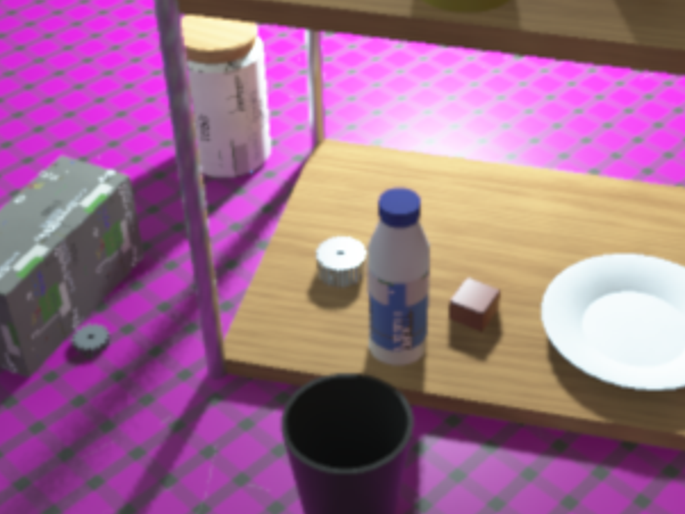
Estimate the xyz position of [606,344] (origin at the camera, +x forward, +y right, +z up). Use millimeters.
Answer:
(887, 206, -68)

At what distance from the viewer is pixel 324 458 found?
30.84 inches

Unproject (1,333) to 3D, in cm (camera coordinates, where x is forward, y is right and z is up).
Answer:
(88.2, -25.5, -5.8)

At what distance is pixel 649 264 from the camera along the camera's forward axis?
0.940 meters

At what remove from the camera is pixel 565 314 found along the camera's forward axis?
903mm

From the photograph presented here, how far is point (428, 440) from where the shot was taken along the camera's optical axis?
84.7 centimetres

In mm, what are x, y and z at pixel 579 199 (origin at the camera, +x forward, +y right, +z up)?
(1031, 214, 52)

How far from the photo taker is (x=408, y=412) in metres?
0.723

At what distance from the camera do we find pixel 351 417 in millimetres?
769

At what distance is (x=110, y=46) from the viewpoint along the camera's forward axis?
1.277 metres

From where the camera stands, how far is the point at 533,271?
3.145ft

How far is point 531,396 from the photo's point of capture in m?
0.853
